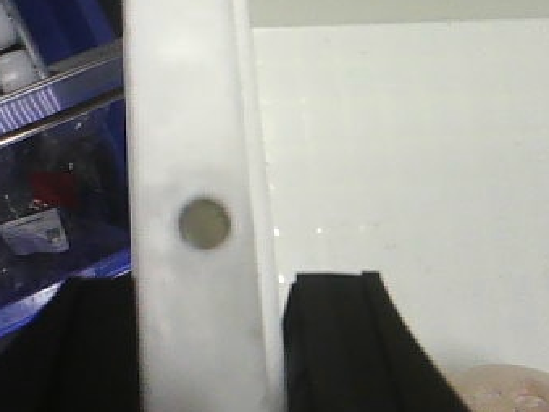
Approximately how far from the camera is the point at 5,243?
0.910m

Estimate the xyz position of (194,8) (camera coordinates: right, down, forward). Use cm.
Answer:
(-1.0, -2.4, 9.5)

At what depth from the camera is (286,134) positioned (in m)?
0.336

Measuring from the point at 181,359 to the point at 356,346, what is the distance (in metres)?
0.021

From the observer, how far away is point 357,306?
0.332 ft

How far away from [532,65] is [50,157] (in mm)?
687

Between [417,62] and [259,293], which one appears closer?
[259,293]

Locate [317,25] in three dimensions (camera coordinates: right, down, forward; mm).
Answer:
(19, -78, 346)

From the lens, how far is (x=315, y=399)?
0.084 m

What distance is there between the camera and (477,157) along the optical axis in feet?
1.150

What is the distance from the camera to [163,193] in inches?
3.43

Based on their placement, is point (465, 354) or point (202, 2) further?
point (465, 354)

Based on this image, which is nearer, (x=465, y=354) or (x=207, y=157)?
(x=207, y=157)

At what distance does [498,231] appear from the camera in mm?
345

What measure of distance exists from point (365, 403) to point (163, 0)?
0.051 m

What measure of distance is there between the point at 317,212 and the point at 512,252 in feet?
0.272

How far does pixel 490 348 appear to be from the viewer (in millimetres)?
335

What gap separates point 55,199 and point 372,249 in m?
0.661

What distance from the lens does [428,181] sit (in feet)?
1.130

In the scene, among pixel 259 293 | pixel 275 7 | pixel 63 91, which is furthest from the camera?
pixel 63 91

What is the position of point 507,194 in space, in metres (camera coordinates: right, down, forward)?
(0.098, -0.005, 0.350)

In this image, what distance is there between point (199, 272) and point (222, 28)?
0.030 m

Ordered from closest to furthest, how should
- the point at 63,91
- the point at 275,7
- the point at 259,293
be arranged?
the point at 259,293 < the point at 275,7 < the point at 63,91
